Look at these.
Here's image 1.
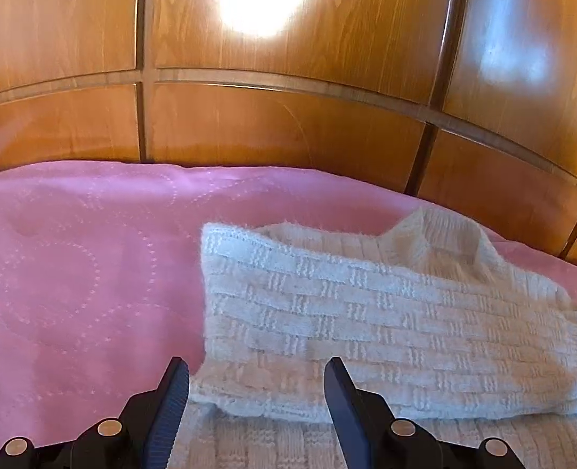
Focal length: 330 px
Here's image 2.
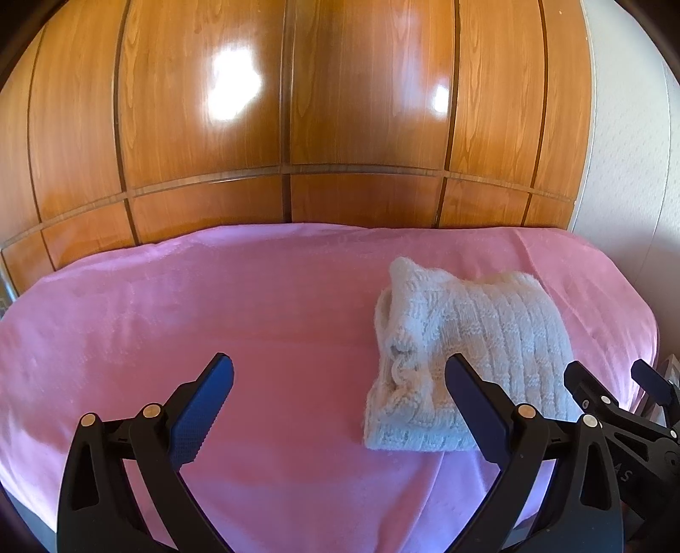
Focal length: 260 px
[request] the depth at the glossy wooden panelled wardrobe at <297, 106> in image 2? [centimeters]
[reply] ~41.5 cm.
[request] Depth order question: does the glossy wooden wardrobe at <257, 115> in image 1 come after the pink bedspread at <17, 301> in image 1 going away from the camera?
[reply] Yes.
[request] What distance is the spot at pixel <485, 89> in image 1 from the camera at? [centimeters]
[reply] ~37.9 cm.
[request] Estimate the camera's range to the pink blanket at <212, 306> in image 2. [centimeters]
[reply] ~32.8 cm.
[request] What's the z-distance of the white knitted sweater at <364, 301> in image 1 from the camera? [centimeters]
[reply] ~21.3 cm.
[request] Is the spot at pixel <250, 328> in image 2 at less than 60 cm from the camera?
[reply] Yes.
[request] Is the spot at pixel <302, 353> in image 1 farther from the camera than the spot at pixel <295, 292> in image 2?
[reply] No.
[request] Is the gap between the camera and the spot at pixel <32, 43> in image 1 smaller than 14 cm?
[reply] No.
